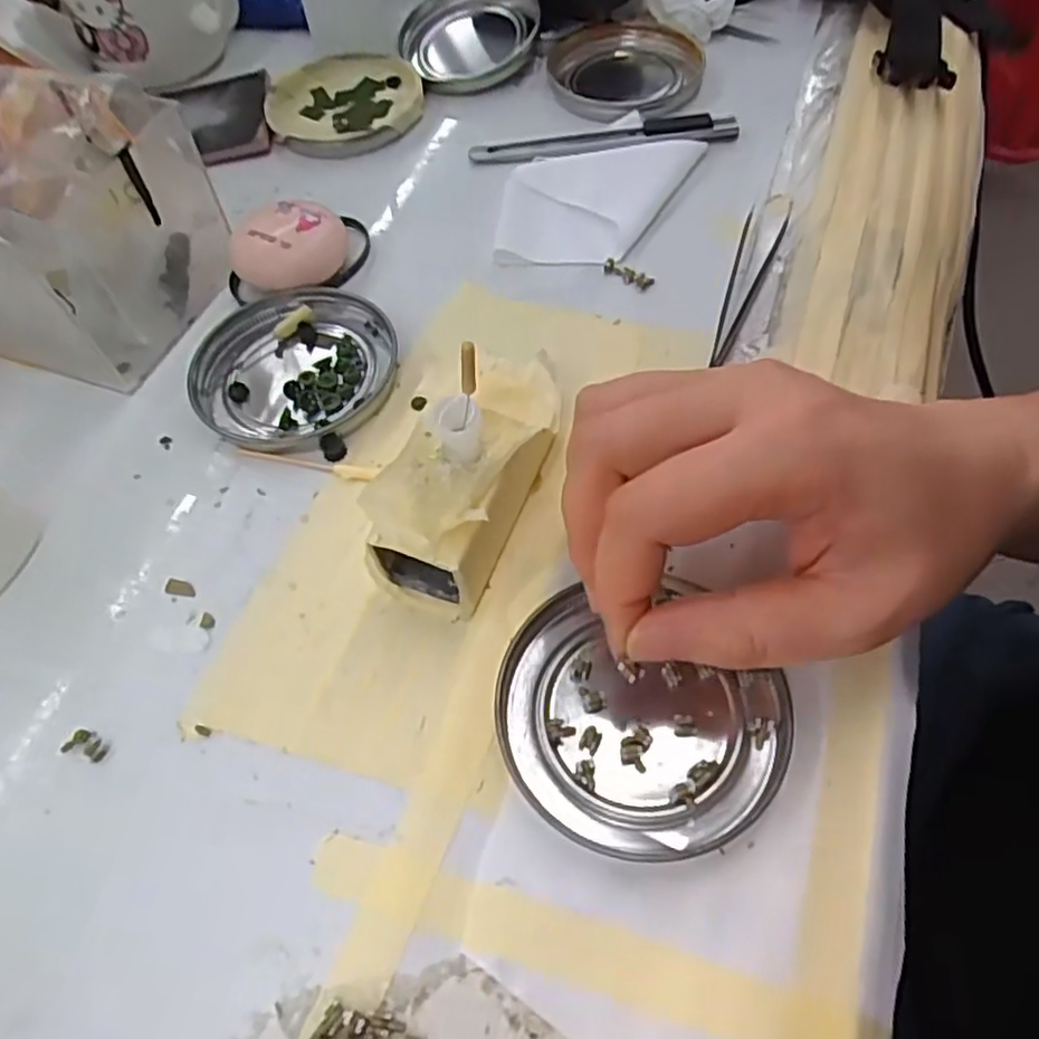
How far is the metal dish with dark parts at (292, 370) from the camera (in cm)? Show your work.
Opposite edges: (187, 370), (397, 370)
Actual span ~ 8.2 cm
Span in pixels = 397 - 187 = 210 px
Focal length ~ 750 px
Depth = focal length * actual span / span in pixels = 750 * 8.2 / 210 = 29.3 cm
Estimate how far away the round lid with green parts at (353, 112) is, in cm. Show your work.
Opposite edges: (266, 119), (424, 92)
Actual span ~ 8.4 cm
Span in pixels = sqrt((424 - 266)**2 + (119 - 92)**2) = 160 px
Depth = focal length * actual span / span in pixels = 750 * 8.4 / 160 = 39.4 cm
